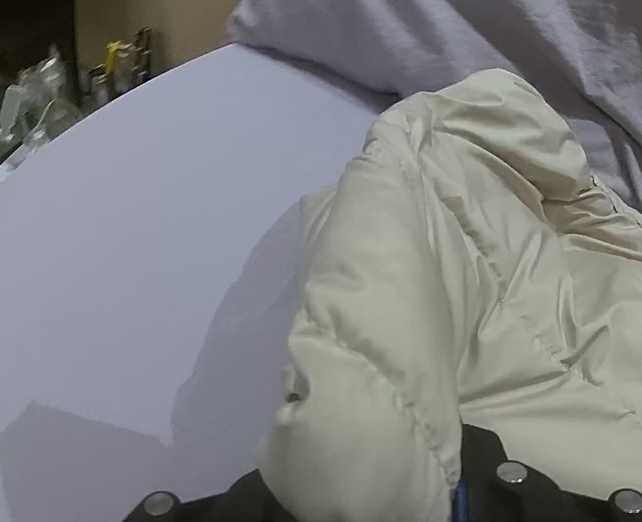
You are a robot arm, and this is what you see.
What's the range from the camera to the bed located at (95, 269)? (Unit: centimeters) 19.9 cm.
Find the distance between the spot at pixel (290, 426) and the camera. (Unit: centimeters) 6.8 cm.
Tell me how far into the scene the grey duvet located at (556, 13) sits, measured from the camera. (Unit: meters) About 0.234 m.
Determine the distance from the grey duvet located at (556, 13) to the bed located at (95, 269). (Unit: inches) It's about 14.7 in.
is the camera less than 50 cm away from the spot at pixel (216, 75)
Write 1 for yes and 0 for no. 1
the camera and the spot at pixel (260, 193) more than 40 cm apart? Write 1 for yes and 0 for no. 0
